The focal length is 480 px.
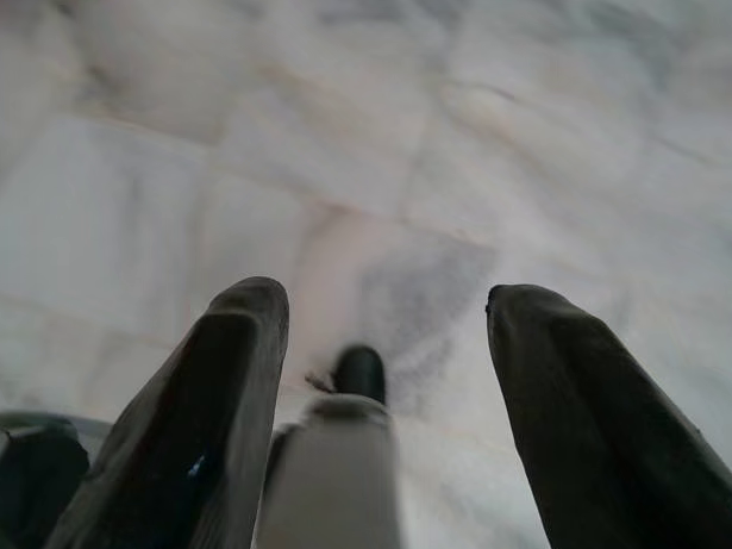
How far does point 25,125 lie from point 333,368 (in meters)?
0.695

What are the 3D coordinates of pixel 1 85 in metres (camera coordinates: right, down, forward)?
(-0.638, -0.331, 0.831)

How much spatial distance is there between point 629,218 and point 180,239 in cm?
61.3

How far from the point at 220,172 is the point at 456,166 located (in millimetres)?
338

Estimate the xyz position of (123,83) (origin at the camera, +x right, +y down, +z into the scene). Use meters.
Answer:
(-0.418, -0.328, 0.818)

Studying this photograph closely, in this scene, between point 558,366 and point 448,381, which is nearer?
point 558,366

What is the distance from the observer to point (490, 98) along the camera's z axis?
654 millimetres

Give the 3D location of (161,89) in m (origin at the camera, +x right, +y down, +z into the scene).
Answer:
(-0.345, -0.311, 0.801)

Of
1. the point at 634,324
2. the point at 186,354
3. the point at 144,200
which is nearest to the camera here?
the point at 186,354

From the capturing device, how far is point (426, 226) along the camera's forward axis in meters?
0.645

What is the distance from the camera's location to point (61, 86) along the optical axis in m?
0.831

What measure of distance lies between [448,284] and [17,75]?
2.721 feet

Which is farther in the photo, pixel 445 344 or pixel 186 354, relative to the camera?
pixel 445 344

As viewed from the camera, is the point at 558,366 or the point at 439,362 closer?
the point at 558,366

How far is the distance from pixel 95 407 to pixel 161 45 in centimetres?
59.9

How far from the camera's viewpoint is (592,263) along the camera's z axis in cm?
62.8

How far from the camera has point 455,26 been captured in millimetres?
675

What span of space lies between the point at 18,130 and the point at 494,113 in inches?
31.41

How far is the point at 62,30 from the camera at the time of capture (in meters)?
0.835

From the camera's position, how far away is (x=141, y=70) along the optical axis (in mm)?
817

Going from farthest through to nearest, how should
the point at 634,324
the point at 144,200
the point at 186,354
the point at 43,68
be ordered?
the point at 43,68 > the point at 144,200 > the point at 634,324 > the point at 186,354

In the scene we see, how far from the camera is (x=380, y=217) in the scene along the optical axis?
0.641 metres

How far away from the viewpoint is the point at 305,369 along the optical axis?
2.121 ft
